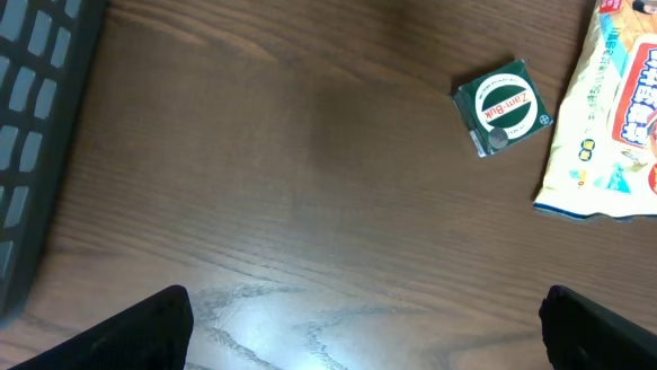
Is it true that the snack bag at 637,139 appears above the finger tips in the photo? yes
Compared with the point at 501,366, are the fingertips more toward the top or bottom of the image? top
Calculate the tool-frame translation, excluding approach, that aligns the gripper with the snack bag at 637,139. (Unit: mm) 224 millimeters right, 29 millimeters down
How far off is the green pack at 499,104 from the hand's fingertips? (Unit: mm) 257 millimeters
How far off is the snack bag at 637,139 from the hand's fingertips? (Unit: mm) 308 millimeters
